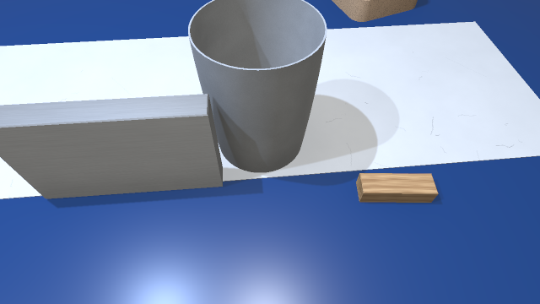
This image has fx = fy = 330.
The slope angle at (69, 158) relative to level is 90 degrees.
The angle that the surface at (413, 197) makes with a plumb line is 2 degrees.
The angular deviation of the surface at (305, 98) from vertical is 3 degrees.
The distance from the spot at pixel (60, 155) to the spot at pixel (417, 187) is 27.2 cm.
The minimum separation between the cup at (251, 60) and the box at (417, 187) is 5.6 cm.
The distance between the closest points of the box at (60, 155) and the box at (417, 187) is 11.6 cm.
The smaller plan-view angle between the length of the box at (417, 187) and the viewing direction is 90 degrees.
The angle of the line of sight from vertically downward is 37 degrees.
